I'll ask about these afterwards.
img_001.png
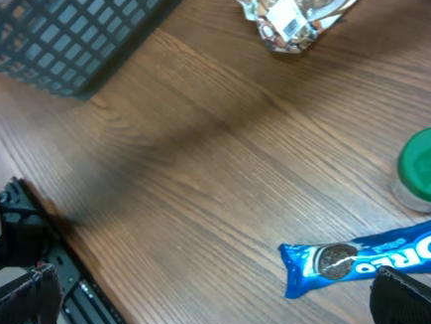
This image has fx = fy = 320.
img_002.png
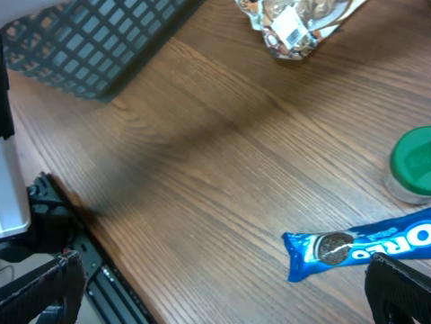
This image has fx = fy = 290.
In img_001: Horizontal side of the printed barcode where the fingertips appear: left
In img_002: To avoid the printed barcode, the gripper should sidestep left.
